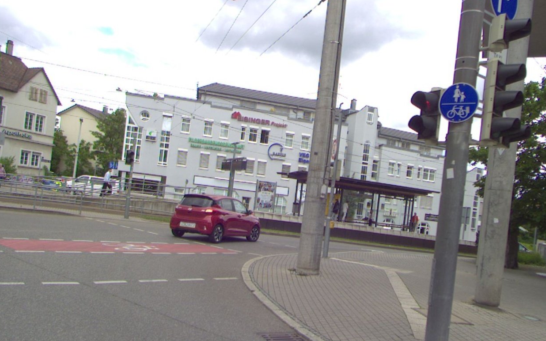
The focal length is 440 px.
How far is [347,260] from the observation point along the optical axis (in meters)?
13.0

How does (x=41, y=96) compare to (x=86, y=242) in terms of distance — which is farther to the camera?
(x=41, y=96)

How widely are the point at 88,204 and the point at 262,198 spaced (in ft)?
36.5

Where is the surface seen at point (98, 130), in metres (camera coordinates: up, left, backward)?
(4.99, 23.29, -59.36)

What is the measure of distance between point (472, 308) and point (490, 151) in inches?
488

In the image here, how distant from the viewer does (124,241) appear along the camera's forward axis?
11.3 meters

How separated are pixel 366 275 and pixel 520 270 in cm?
1206

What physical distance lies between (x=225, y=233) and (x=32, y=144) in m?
42.1

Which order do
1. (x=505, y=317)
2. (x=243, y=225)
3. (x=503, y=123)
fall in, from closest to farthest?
1. (x=503, y=123)
2. (x=505, y=317)
3. (x=243, y=225)

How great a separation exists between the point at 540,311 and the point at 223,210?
9.04m

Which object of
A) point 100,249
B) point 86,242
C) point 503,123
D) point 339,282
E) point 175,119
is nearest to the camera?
point 503,123

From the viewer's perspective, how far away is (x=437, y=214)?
179 ft

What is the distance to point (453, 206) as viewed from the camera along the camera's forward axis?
182 ft

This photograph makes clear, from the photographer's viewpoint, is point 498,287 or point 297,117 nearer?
point 498,287

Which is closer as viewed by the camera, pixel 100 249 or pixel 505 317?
pixel 505 317

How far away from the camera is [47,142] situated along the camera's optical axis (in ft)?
162

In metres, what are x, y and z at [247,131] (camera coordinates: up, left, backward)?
(3.88, 2.70, -46.00)

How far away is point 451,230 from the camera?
5537 centimetres

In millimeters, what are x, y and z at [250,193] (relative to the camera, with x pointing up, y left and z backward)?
(-2367, 2375, -45713)

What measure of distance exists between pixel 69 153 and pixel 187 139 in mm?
21968

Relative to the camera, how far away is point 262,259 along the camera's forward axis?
35.9 feet

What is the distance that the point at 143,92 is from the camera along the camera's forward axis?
4562 centimetres

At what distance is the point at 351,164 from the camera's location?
49.2 m
